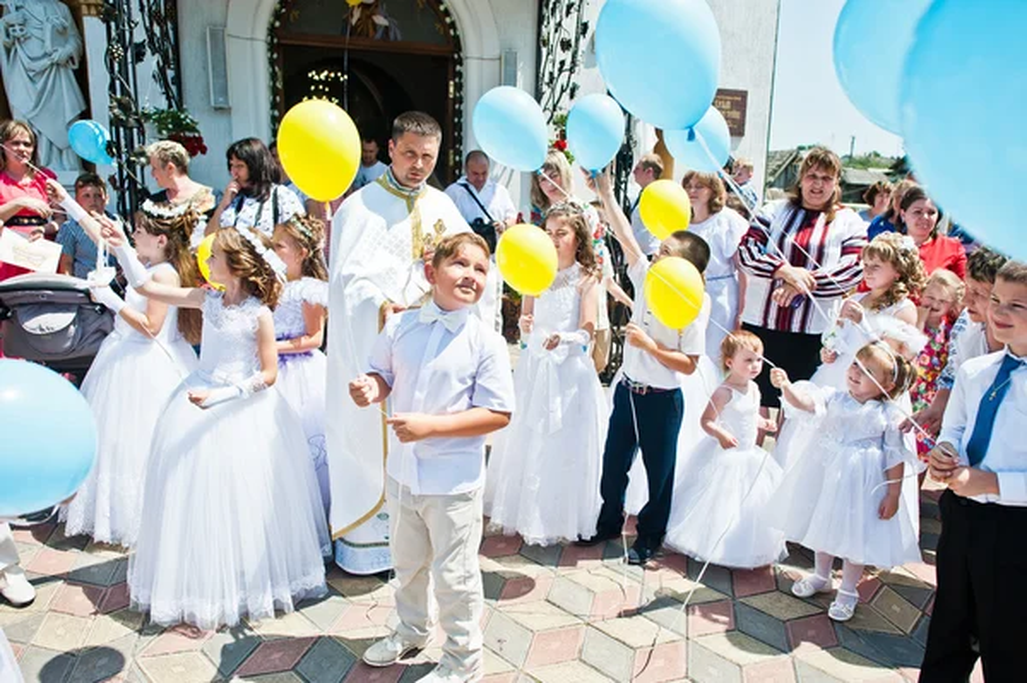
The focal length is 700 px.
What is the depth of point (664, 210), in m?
3.538
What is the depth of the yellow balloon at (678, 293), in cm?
284.6
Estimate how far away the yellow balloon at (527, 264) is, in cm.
289.6
